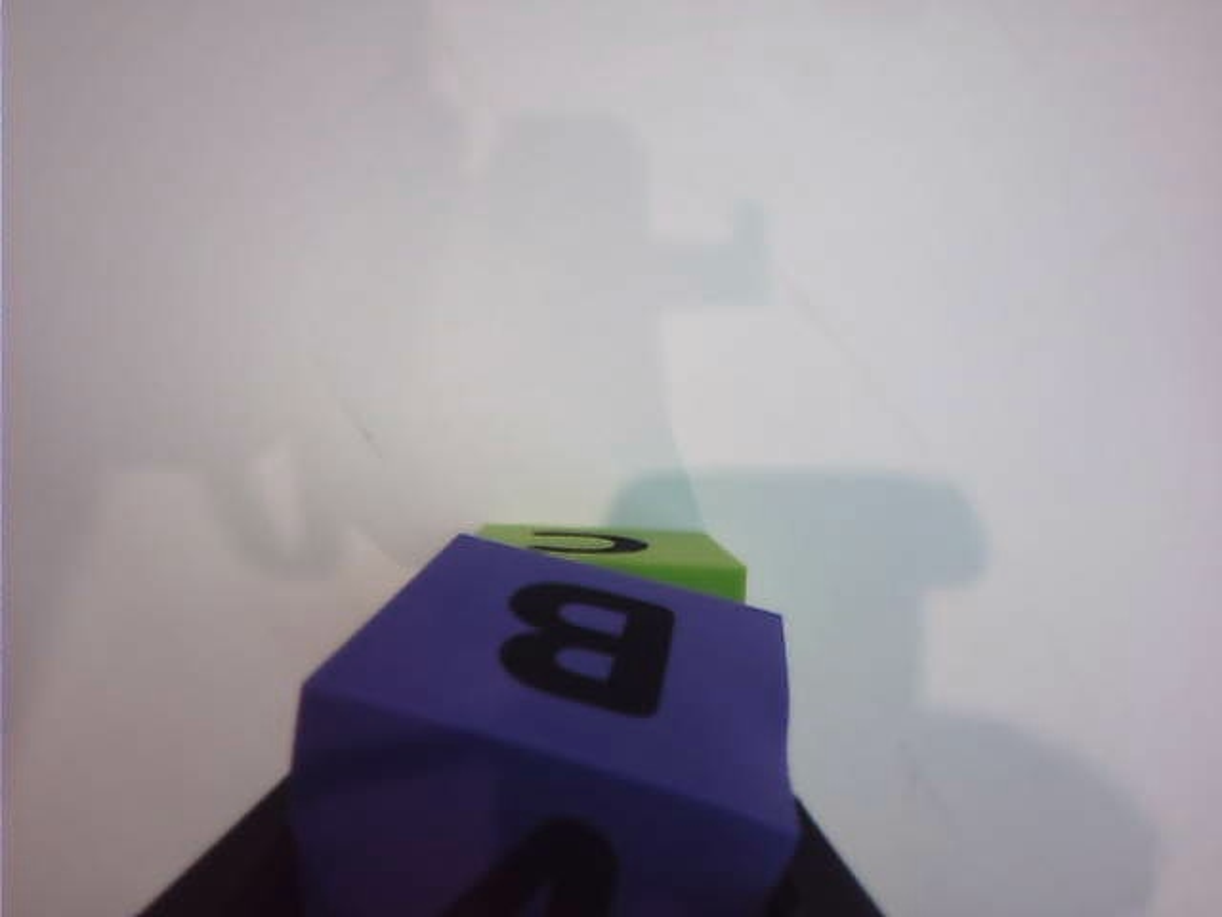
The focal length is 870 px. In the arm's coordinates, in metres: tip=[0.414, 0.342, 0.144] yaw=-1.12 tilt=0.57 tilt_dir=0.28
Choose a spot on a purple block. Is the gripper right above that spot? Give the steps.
Purple block: pixel (548, 734)
Spot straight below the gripper: (540, 793)
Error right in the image ≈ -0.001 m
Error up in the image ≈ 0.010 m
Image right, in the arm's axes = (cos(yaw), sin(yaw)) = (cos(-1.12), sin(-1.12)) = (0.436, -0.900)
Image up, in the arm's axes = (-sin(yaw), cos(yaw)) = (0.900, 0.436)
Move = error right × image right + error up × image up = -0.001 × (0.436, -0.900) + 0.010 × (0.900, 0.436) = (0.009, 0.005) m
Goal = tip + move = (0.414, 0.342) + (0.009, 0.005) = (0.423, 0.347) m
Distance to move = √(0.009² + 0.005²) = 0.010 m
Lined up (within 0.02 m)? 0.010 < 0.02, so yes
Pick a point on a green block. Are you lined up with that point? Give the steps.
Green block: pixel (680, 558)
Spot straight below the gripper: (540, 793)
Error right in the image ≈ 0.024 m
Error up in the image ≈ 0.020 m
Image right, in the arm's axes = (cos(yaw), sin(yaw)) = (cos(-1.12), sin(-1.12)) = (0.436, -0.900)
Image up, in the arm's axes = (-sin(yaw), cos(yaw)) = (0.900, 0.436)
Move = error right × image right + error up × image up = 0.024 × (0.436, -0.900) + 0.020 × (0.900, 0.436) = (0.028, -0.013) m
Goal = tip + move = (0.414, 0.342) + (0.028, -0.013) = (0.442, 0.329) m
Distance to move = √(0.028² + (-0.013)²) = 0.031 m
Lined up (within 0.02 m)? 0.031 ≥ 0.02, so no
